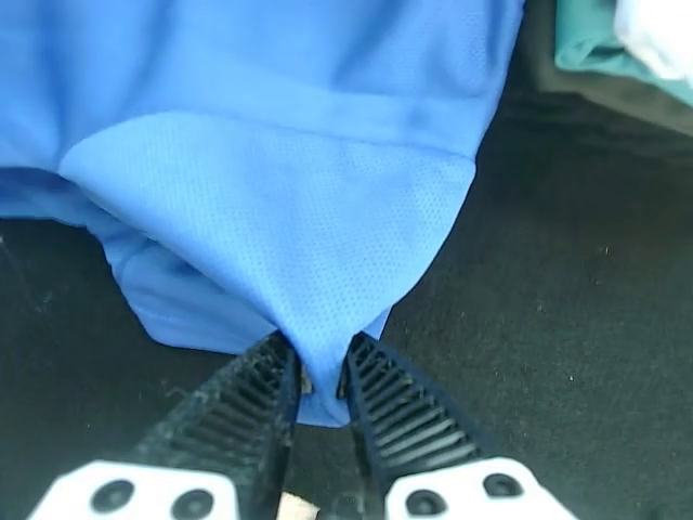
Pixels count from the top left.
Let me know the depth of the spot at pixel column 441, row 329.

Roughly 8.9in.

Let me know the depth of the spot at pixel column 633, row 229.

Roughly 8.4in.

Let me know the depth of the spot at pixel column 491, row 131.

Roughly 8.0in.

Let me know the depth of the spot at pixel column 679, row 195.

Roughly 8.2in.

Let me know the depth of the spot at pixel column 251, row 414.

Roughly 3.7in.

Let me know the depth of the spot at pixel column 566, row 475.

Roughly 9.7in.

